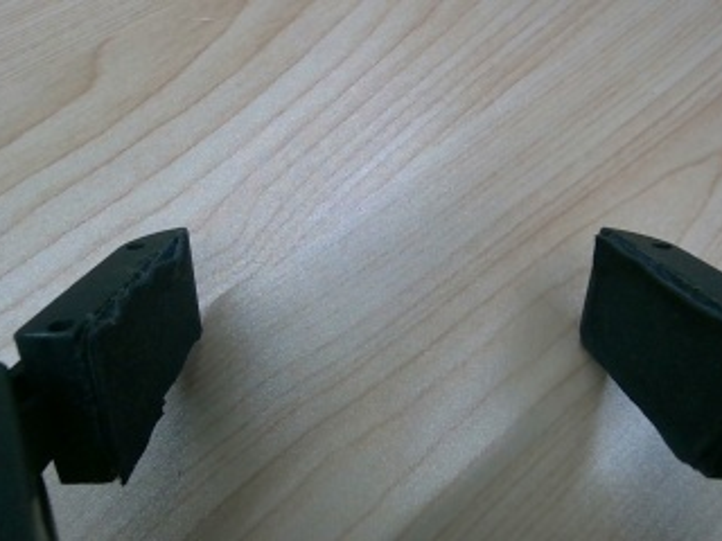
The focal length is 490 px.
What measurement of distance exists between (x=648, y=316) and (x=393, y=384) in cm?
4.6

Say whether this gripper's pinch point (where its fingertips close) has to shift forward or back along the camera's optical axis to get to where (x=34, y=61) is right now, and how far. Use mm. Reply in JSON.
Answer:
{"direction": "forward", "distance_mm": 18}

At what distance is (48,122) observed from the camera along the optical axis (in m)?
0.122

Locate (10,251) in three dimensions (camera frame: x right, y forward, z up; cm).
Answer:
(-7.8, 10.8, 0.4)

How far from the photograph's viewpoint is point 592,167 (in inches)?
4.65

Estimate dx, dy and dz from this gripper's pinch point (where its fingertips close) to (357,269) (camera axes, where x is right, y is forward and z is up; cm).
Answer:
(-1.0, -0.5, 0.2)

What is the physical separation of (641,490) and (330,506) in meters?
0.057

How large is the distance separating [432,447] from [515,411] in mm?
18

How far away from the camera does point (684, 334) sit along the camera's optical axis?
0.226 feet

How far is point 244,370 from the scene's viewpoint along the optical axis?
0.321 ft

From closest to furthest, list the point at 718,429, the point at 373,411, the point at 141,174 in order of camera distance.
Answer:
1. the point at 718,429
2. the point at 373,411
3. the point at 141,174

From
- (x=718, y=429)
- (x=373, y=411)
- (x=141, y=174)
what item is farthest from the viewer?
(x=141, y=174)

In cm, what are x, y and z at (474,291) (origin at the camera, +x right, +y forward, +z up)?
(2.4, 10.5, -0.5)

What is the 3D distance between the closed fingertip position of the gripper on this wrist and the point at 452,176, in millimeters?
28

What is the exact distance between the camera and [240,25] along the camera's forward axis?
0.136 m

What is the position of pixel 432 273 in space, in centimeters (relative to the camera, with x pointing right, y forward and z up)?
(1.5, 10.7, -0.1)

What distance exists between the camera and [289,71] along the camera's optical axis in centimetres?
13.0

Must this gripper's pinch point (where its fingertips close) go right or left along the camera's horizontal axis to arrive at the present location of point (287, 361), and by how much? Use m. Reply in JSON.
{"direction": "left", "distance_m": 0.024}

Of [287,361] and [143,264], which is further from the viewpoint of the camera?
[287,361]

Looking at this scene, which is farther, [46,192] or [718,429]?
[46,192]

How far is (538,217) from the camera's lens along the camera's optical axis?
0.112 meters

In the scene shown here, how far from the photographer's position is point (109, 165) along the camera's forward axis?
11.7 centimetres

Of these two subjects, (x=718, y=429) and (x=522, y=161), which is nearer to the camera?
(x=718, y=429)

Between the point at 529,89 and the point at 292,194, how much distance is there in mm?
68

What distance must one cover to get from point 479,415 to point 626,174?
0.228 feet

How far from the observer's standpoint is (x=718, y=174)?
118 mm

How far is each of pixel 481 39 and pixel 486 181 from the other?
4.7 centimetres
